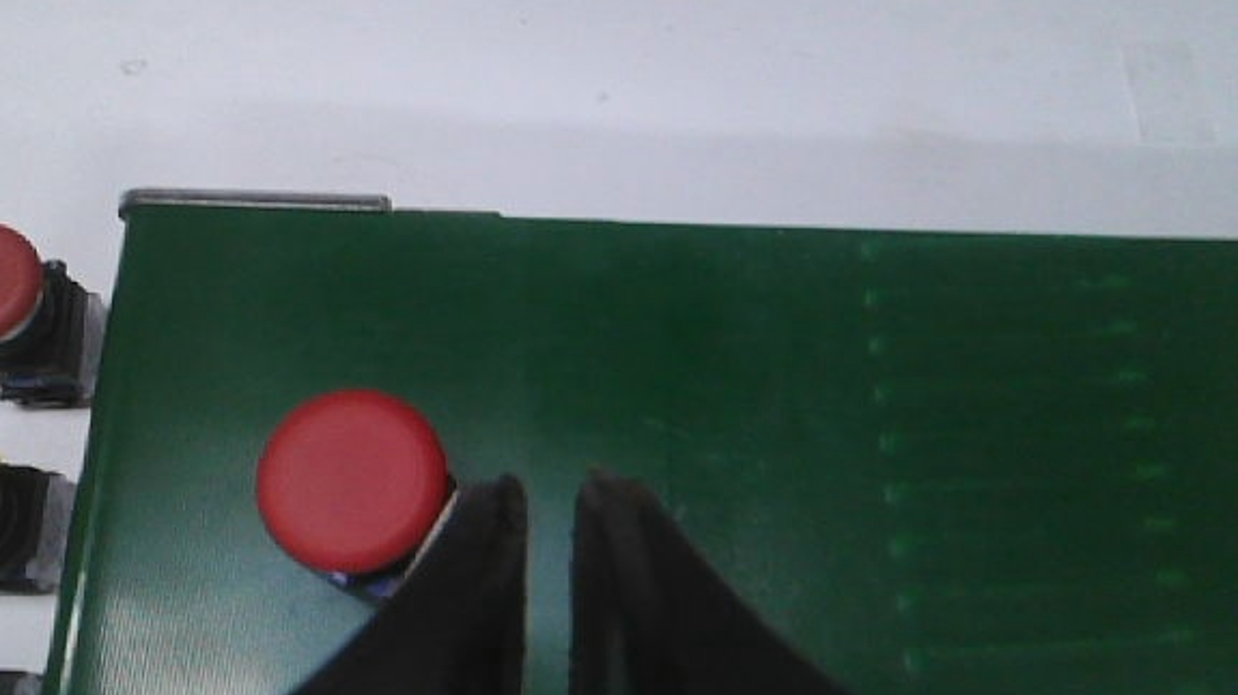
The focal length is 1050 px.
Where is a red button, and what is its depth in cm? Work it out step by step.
Position in the image: (352, 467)
Edge pixels: (257, 481), (446, 481)
Apparent size = 446 - 257 = 189 px
Real size ≈ 4.4 cm
Depth = focal length · real size / apparent size = 1050 · 4.4 / 189 = 24.4 cm
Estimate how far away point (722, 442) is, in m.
0.30
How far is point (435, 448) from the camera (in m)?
0.26
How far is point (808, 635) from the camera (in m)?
0.28
